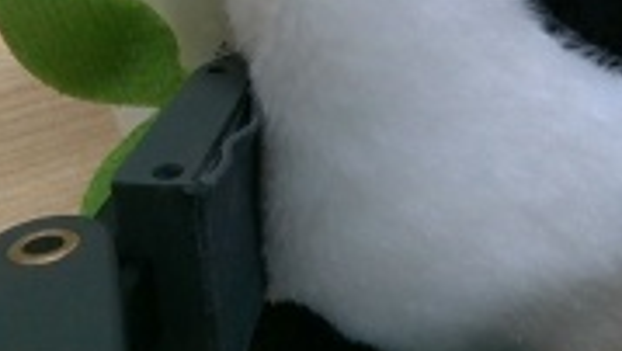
- what is distance of the point at <363, 286> to the camera
I need it in inches.
- About 3.0 inches.
- What is the depth value of the point at <588, 140> in inches?
- Depth: 2.6 inches.
- How far from the camera would you say the point at <293, 331> is in inches?
- Maybe 3.2 inches.
- Camera-to-point at <8, 265> range in inches?
- Looks like 2.7 inches.
- Camera-to-point at <616, 60> range in inches?
- The camera is 2.6 inches from the point at <616, 60>.
- i need the depth for the point at <255, 123>
I need it in inches.
- 3.2 inches from the camera.
- Determine the distance from the point at <449, 102> to the point at <588, 140>. I need it in inches.
- About 0.5 inches, straight-line.
